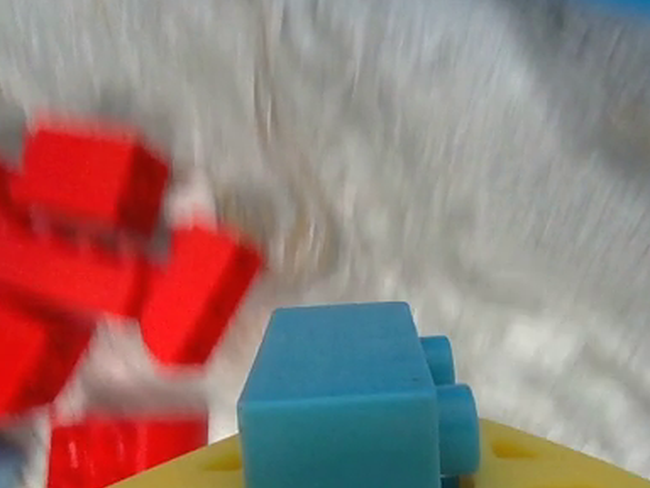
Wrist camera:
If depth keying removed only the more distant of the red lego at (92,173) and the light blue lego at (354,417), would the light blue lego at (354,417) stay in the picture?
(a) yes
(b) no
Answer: a
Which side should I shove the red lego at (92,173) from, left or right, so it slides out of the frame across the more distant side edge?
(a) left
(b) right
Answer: a
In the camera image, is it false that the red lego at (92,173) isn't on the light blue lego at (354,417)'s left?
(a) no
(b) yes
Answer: b
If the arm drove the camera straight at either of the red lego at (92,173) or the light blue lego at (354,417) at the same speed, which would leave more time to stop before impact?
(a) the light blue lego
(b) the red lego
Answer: b
